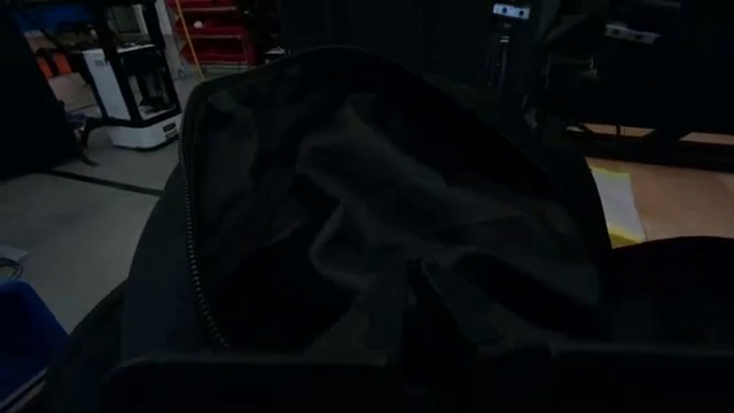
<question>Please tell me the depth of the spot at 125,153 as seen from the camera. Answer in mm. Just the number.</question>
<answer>3076</answer>
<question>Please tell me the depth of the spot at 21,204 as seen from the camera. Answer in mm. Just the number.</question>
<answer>2360</answer>
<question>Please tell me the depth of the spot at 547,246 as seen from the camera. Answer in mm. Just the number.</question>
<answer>222</answer>
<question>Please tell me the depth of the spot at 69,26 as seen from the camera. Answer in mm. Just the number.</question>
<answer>2836</answer>
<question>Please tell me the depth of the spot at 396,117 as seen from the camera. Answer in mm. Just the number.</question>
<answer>242</answer>
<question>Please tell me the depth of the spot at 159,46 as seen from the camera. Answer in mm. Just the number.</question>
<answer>3050</answer>
